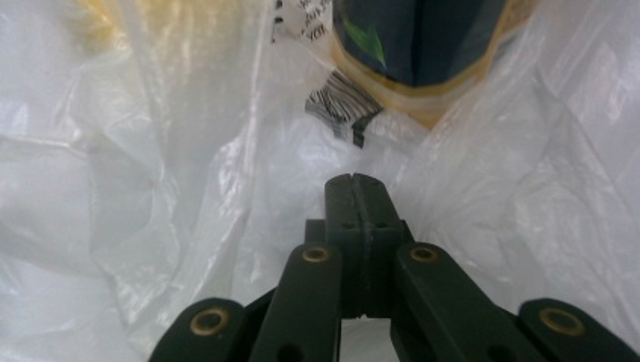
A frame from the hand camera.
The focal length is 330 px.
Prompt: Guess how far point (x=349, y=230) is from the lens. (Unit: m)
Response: 0.081 meters

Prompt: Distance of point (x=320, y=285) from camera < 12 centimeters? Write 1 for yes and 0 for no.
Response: 1

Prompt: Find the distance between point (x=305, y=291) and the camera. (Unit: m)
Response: 0.061 meters

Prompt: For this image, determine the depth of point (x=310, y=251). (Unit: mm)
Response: 73 millimeters

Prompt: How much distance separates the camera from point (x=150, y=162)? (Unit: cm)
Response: 16.3 centimeters

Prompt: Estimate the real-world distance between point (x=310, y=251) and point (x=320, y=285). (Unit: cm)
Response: 1.2 centimeters

